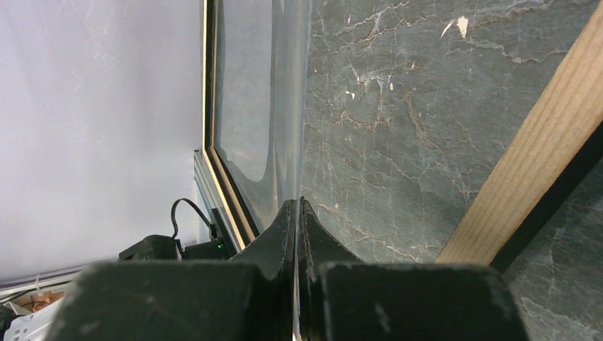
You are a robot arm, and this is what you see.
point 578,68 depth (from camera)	0.07m.
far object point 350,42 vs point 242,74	Point 242,74.
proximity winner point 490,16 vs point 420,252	Point 490,16.
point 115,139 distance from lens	0.63m.
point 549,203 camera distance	0.09m.
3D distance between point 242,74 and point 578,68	0.33m.
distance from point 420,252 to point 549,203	0.06m.
